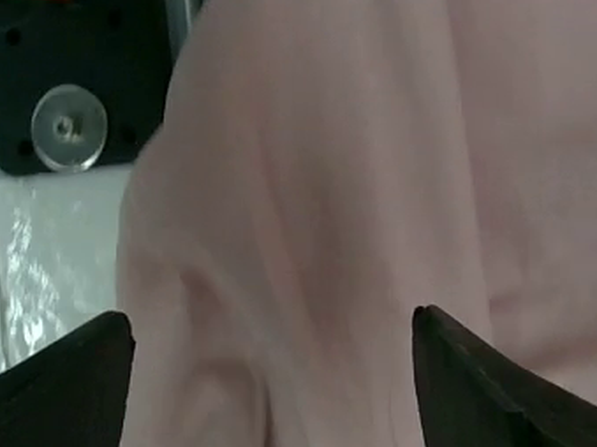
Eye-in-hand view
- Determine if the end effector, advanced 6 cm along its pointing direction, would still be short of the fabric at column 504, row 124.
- yes
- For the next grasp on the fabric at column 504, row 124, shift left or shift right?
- I'd say right.
